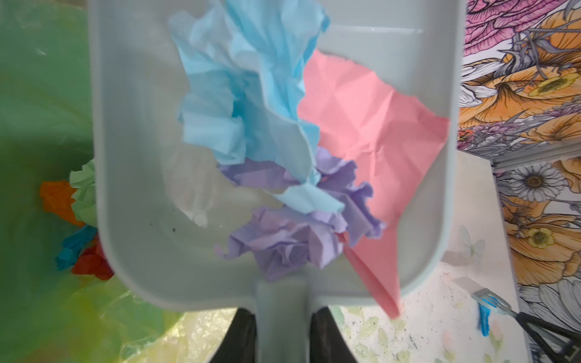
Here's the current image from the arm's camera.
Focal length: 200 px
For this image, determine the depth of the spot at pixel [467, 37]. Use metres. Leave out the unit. 0.341
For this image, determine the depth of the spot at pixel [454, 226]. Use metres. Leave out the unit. 0.580
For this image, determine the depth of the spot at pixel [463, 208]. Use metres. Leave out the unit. 0.611
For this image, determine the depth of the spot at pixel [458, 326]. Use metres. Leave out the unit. 0.506
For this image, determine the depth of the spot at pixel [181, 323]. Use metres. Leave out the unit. 0.116
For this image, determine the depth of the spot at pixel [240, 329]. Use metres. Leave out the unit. 0.072
